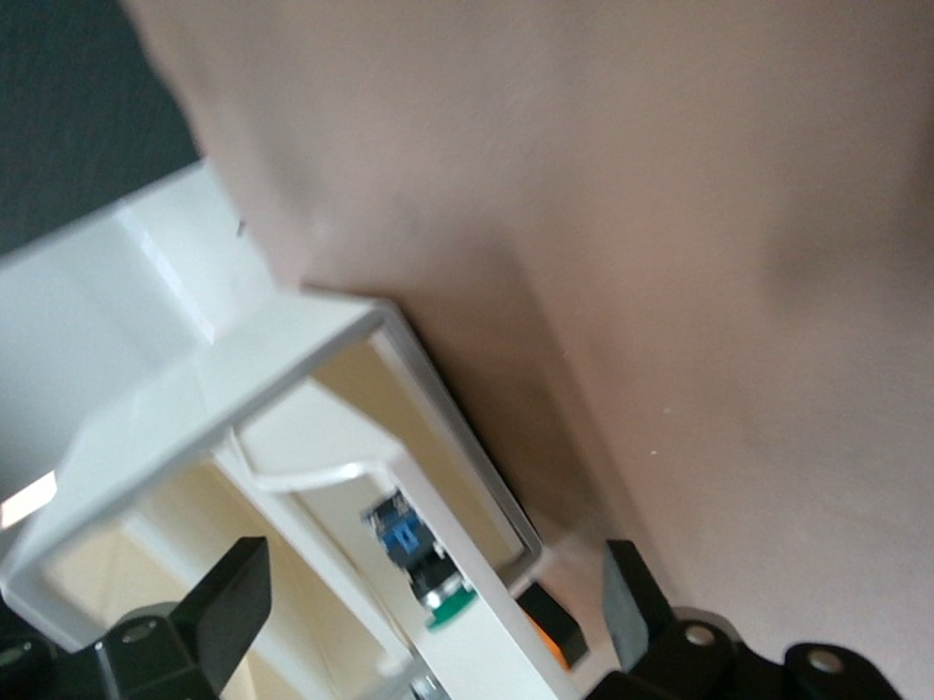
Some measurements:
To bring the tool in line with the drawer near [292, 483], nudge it left.
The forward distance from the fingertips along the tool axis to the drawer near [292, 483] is 4.2 in.
